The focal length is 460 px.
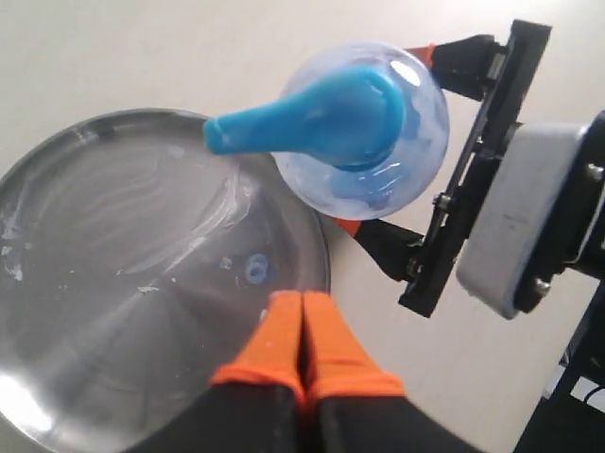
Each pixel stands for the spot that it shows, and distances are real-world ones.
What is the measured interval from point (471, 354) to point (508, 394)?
0.143 feet

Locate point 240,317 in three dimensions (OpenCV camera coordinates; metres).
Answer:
(-0.046, 0.086, 0.358)

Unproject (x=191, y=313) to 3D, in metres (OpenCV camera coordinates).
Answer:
(-0.083, 0.082, 0.352)

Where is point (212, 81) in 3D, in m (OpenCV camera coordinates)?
(-0.075, -0.105, 0.393)

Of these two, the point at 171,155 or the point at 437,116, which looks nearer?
the point at 437,116

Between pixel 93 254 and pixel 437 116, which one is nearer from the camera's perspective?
pixel 437 116

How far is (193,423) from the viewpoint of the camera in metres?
0.064

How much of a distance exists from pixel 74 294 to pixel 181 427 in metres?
0.316

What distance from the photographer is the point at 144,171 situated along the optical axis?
366 mm

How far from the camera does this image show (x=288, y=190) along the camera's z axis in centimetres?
37.9

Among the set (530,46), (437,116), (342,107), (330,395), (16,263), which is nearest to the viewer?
(330,395)

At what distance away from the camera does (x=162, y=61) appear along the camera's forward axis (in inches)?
15.32

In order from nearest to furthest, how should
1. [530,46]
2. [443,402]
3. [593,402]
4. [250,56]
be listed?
[530,46]
[443,402]
[250,56]
[593,402]

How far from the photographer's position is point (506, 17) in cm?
46.1

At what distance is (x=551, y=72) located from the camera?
45.7cm

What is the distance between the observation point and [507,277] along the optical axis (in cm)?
18.8

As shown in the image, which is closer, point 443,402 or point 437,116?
point 437,116

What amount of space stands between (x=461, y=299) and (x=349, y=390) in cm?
34.6

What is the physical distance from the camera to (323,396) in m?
0.074

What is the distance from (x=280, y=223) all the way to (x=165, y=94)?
141mm

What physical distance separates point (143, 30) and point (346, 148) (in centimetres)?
31.8

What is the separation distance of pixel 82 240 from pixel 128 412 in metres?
0.128

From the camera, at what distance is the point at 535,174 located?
0.642 ft
